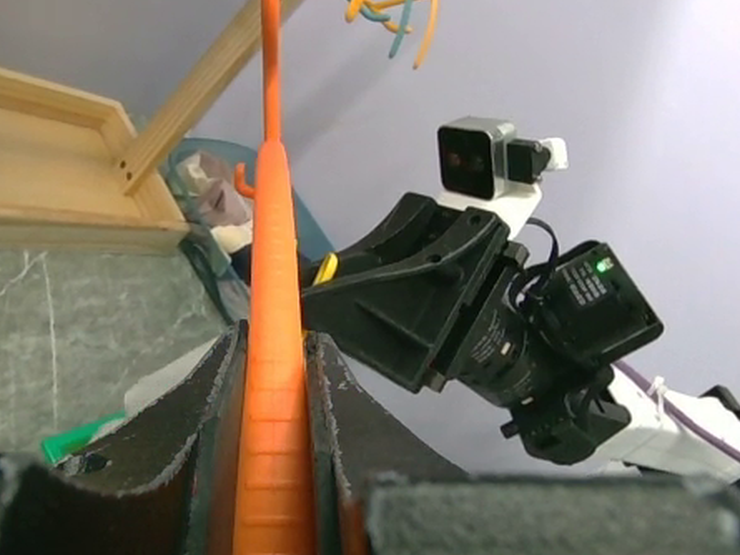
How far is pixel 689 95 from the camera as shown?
2.650ft

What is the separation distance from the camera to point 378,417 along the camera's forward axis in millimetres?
95

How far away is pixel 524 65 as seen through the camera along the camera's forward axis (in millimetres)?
888

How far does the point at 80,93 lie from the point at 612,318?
728mm

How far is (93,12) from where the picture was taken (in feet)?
2.655

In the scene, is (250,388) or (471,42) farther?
(471,42)

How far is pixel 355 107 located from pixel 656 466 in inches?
26.44

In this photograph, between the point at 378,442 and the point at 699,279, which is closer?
the point at 378,442

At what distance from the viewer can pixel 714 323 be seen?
80.8 cm

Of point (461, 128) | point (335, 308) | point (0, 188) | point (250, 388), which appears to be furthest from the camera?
point (0, 188)

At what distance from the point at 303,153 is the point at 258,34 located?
32.2 centimetres

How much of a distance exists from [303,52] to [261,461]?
1014 mm

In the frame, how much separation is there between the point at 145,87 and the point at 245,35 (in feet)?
1.033

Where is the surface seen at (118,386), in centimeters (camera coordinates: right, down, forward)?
(-25.6, 11.1, 64.4)

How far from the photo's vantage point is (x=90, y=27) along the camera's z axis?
826 millimetres

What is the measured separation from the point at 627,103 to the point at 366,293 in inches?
25.80

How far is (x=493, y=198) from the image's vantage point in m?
0.377

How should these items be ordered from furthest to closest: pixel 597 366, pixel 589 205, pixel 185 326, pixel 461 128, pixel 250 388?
pixel 589 205 > pixel 185 326 > pixel 597 366 > pixel 461 128 > pixel 250 388

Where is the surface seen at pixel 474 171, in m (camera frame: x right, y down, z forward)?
(0.059, -0.060, 0.377)

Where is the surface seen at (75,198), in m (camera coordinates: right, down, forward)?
(-0.358, -0.096, 0.760)

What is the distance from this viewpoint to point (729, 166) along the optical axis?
0.794 metres

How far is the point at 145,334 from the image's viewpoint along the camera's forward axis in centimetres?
72.0

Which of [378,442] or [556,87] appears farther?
[556,87]
